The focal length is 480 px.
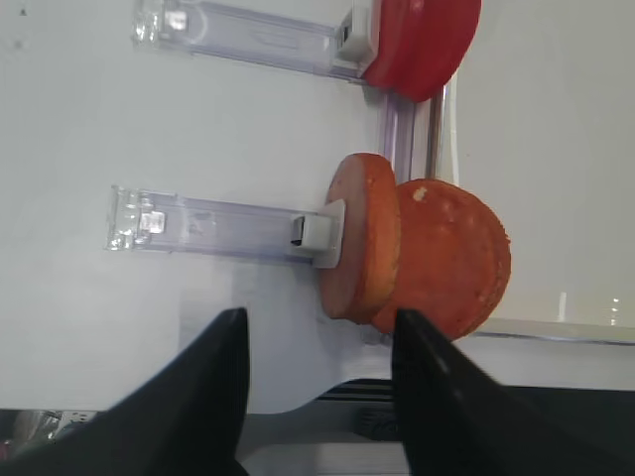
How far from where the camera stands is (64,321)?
280mm

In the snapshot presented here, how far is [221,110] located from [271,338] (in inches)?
5.86

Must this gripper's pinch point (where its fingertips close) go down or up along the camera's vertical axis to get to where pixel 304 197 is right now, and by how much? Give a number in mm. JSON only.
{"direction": "up", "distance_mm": 40}

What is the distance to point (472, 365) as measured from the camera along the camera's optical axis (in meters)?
0.09

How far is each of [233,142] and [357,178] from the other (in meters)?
0.10

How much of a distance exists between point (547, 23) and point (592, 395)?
0.934 ft

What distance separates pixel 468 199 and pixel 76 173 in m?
0.23

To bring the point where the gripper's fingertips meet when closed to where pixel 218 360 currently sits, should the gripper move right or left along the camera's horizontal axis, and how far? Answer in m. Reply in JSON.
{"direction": "left", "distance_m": 0.019}

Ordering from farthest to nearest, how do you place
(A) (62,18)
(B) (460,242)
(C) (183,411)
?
(A) (62,18) → (B) (460,242) → (C) (183,411)

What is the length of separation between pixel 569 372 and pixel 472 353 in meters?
0.08

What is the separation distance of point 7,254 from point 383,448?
10.41 inches

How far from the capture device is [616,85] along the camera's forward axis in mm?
389

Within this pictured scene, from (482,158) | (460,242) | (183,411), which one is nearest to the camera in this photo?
(183,411)

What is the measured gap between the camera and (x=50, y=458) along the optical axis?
0.06 m

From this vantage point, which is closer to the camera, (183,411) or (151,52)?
(183,411)

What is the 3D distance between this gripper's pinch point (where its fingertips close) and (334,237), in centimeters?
14.8

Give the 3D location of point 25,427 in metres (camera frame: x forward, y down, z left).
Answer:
(0.278, 0.121, 0.167)

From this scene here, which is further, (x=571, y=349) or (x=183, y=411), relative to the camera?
(x=571, y=349)

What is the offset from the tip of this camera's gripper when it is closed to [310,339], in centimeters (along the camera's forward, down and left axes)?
(19.3, 5.2, 0.7)

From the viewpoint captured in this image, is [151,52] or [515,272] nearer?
[151,52]

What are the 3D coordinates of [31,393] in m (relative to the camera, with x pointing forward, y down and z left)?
(0.274, 0.099, 0.161)

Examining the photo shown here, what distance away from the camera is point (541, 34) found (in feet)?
1.24

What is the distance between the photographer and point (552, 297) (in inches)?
14.34

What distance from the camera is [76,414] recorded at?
0.916 ft

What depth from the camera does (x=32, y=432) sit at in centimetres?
27.8

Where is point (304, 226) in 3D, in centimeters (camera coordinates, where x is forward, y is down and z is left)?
(27.6, 0.6, 0.8)

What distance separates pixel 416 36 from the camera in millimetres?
271
